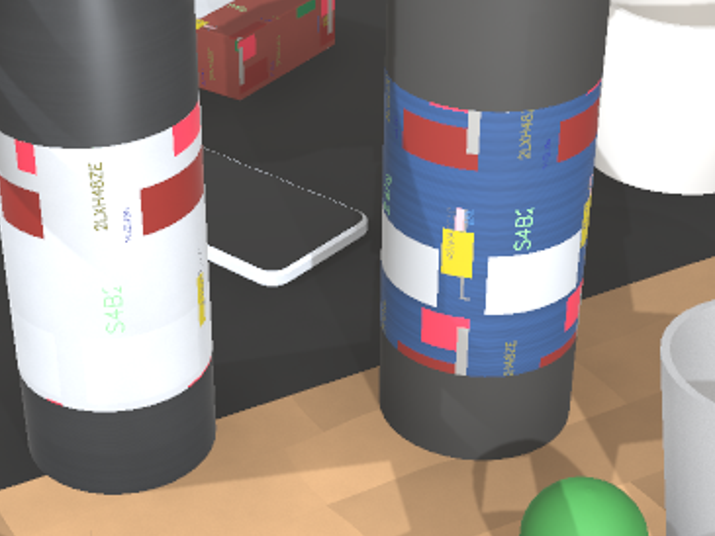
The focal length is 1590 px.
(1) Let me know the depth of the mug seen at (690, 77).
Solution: about 76.9 centimeters
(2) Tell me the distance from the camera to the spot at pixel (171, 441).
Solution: about 59.8 centimeters
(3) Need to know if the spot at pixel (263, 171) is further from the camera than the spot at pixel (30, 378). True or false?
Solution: true
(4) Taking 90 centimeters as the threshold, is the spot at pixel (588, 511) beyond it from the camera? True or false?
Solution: false
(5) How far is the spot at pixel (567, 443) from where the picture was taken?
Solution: about 63.4 centimeters
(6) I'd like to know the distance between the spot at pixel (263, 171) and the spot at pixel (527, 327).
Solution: about 26.3 centimeters
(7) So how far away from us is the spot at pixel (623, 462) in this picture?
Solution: about 62.4 centimeters
